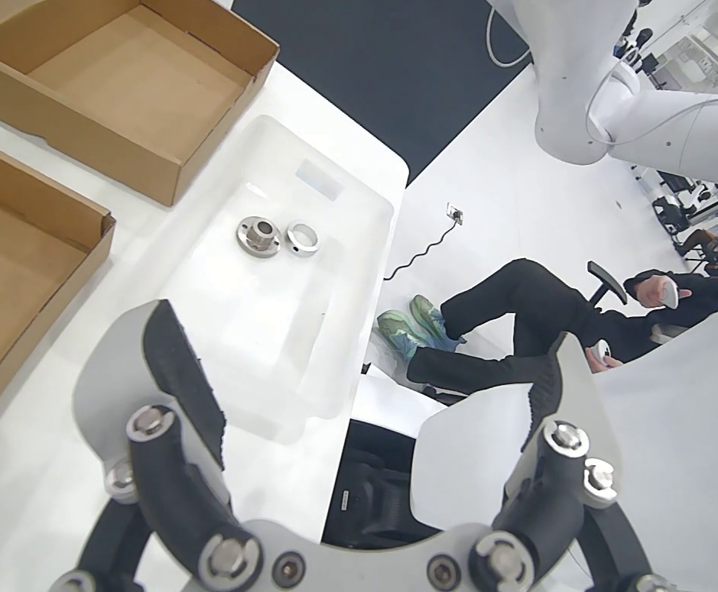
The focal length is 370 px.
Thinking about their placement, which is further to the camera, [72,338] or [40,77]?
[40,77]

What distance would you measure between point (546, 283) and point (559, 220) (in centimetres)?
237.4

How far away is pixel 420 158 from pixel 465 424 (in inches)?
40.90

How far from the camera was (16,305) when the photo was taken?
0.296 meters

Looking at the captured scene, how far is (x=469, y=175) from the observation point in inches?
101.90

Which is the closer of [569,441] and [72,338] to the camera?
[569,441]

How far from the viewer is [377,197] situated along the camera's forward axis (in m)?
0.477

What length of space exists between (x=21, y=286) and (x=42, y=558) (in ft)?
0.709

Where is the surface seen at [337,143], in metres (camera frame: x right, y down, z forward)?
(-0.037, -0.262, 0.642)

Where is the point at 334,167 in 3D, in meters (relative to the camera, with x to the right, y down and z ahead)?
(-0.030, -0.158, 0.459)

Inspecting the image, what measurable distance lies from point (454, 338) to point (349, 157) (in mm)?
1055

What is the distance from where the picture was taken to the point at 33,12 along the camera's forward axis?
1.192ft

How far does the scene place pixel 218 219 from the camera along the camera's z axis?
0.444 metres

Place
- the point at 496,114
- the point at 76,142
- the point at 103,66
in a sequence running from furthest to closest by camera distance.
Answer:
1. the point at 496,114
2. the point at 103,66
3. the point at 76,142

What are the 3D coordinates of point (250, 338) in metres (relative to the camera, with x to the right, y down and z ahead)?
(-0.119, 0.047, 0.399)

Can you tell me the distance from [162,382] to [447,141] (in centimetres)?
127.3

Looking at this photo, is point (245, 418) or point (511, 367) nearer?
point (245, 418)

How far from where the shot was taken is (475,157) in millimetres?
2784

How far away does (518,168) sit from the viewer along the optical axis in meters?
3.197

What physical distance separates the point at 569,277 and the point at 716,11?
5.987m

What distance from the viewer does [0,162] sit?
0.925 ft

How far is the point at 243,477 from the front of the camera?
1.091 ft

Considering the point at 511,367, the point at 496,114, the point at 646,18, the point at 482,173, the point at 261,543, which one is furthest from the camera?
the point at 646,18
